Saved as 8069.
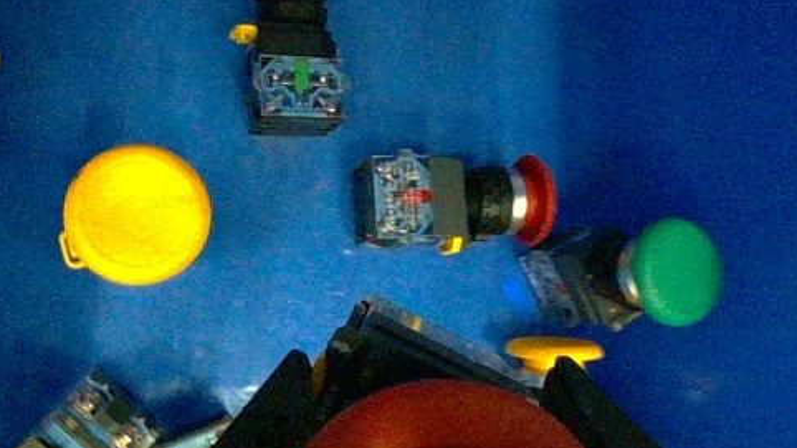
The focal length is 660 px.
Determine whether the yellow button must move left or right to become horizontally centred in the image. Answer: Right.
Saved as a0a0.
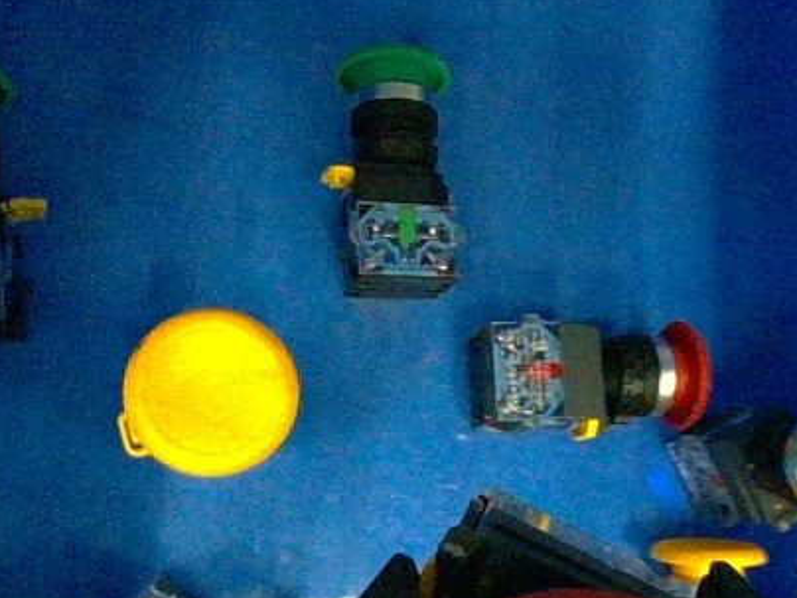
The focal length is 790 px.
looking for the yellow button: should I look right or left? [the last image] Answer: Left.
